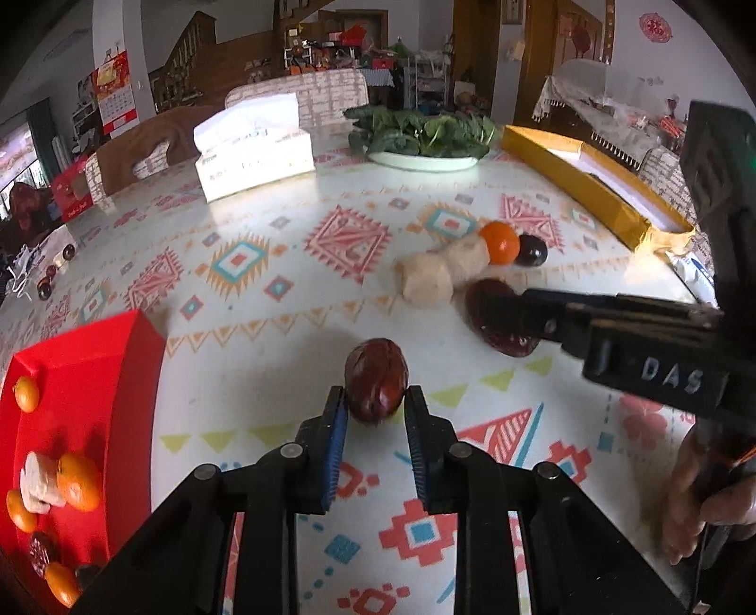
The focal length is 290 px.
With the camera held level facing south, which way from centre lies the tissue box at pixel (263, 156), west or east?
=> east
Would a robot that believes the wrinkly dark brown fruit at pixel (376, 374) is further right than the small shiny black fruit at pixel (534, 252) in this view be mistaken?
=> yes
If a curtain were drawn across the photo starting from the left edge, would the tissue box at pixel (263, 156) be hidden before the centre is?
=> yes
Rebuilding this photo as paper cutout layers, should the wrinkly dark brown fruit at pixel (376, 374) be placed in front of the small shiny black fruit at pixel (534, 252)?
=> yes
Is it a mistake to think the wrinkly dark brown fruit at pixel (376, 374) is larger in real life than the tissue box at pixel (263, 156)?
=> yes
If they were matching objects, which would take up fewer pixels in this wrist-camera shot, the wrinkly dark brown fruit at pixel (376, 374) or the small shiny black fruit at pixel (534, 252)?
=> the small shiny black fruit
